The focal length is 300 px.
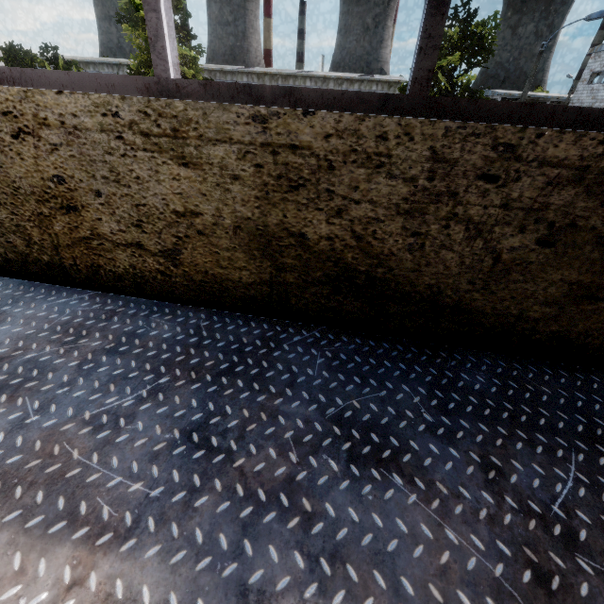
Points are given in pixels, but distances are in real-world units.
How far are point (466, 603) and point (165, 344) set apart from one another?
129 cm

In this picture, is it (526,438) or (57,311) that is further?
(57,311)

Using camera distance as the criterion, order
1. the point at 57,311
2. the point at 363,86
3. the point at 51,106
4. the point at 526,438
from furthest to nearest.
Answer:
the point at 363,86 > the point at 57,311 > the point at 51,106 > the point at 526,438

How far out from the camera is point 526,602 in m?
0.71

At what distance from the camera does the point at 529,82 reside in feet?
58.0

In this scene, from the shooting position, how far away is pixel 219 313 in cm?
156

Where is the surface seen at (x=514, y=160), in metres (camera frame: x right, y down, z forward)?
(0.71, -0.47, 1.01)

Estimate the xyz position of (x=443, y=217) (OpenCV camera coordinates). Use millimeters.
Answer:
(537, -321, 1148)

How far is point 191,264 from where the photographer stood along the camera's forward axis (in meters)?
1.46

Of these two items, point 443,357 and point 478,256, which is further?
point 443,357

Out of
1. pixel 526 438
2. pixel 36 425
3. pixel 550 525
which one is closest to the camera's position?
pixel 550 525

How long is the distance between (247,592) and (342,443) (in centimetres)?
45

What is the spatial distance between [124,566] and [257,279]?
1.05 meters

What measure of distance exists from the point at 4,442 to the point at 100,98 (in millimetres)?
1224

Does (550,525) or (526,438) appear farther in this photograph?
(526,438)

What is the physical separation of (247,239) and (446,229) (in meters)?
0.82

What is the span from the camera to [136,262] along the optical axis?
151 centimetres

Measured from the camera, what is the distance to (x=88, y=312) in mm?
1501

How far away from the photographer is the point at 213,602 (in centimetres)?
67

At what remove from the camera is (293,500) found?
2.80ft

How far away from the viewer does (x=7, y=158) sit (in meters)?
1.32

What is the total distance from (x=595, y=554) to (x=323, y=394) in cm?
84

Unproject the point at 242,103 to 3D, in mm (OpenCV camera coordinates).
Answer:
(-222, -736, 1119)
